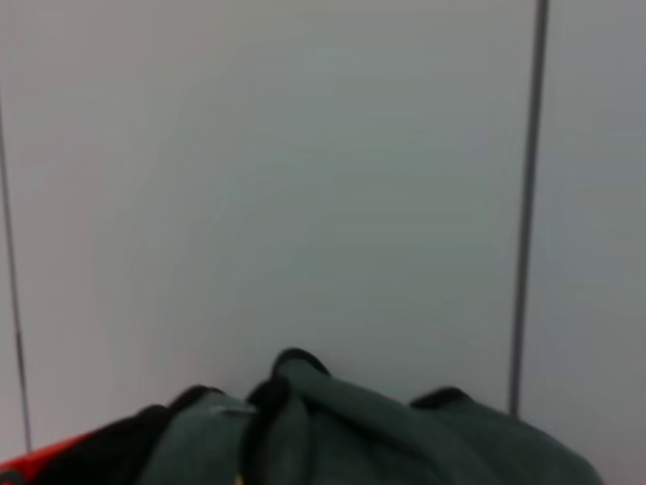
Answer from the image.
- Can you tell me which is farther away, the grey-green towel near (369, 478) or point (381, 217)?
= point (381, 217)
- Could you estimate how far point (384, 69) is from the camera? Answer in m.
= 0.314
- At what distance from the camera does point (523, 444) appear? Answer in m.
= 0.267
